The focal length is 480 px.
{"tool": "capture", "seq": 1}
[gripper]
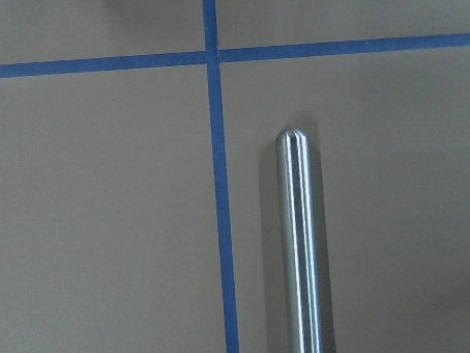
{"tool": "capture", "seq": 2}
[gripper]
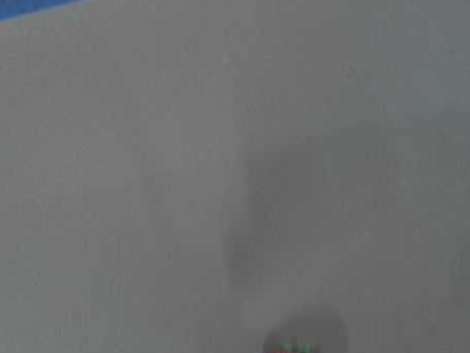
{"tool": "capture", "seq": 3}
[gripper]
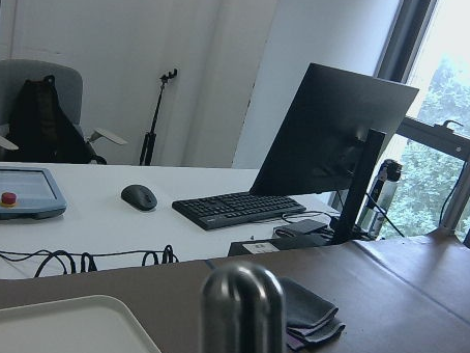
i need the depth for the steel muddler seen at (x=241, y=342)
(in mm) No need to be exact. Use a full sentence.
Along the camera's viewing axis, the steel muddler seen at (x=241, y=342) is 115 millimetres out.
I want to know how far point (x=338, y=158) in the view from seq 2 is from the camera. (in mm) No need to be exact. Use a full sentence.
Point (x=338, y=158) in the view from seq 2 is at a depth of 201 millimetres.
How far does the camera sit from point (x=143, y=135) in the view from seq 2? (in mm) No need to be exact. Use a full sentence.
Point (x=143, y=135) in the view from seq 2 has a depth from the camera of 201 millimetres.
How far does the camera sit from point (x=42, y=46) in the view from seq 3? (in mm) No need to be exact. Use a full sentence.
The range from the camera to point (x=42, y=46) in the view from seq 3 is 2497 millimetres.
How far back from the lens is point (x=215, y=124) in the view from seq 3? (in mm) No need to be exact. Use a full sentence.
The distance between the camera and point (x=215, y=124) in the view from seq 3 comes out to 2670 millimetres.
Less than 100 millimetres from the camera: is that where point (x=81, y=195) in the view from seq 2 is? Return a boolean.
false
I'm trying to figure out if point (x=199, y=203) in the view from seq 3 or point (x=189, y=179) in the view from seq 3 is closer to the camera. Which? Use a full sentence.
In the comparison between point (x=199, y=203) in the view from seq 3 and point (x=189, y=179) in the view from seq 3, the closer to the camera is point (x=199, y=203) in the view from seq 3.
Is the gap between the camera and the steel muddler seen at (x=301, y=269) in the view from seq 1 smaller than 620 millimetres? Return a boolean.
true
